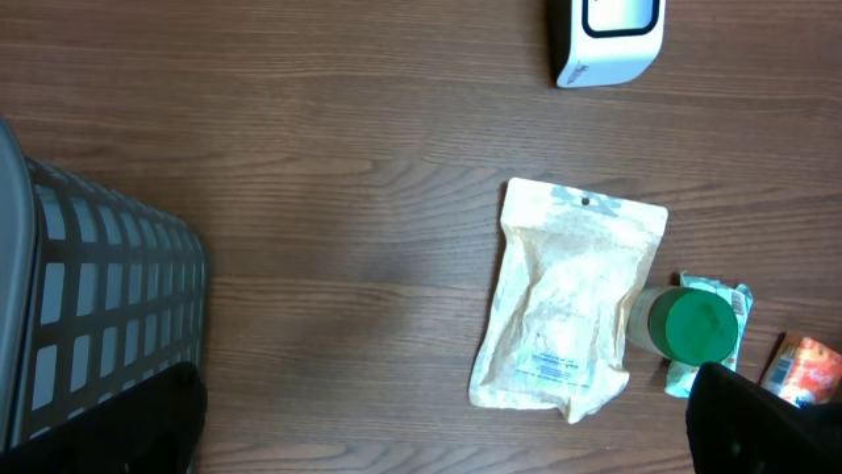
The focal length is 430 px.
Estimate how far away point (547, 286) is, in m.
0.414
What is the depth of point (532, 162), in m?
0.443
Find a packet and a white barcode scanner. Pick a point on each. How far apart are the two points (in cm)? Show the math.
Packet: pixel (583, 236), depth ≈ 41.9 cm
White barcode scanner: pixel (607, 32), depth ≈ 38.5 cm
Difference across the image ≈ 18.5 cm
Depth difference = 41.9 − 38.5 = 3.4 cm
Straight-line distance = √(difference across the image² + depth difference²) = √(18.5² + 3.4²) = 18.8 cm
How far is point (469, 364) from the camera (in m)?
0.430
